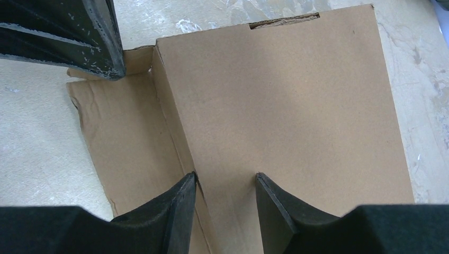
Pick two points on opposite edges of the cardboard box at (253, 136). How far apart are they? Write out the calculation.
Physical size ≈ 24.2 cm
Endpoints: (97, 170), (394, 106)
Size in the image = √((394 − 97)² + (170 − 106)²) = 304 px
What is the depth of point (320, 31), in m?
0.165
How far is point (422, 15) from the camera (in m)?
0.309
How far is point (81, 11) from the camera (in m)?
0.091
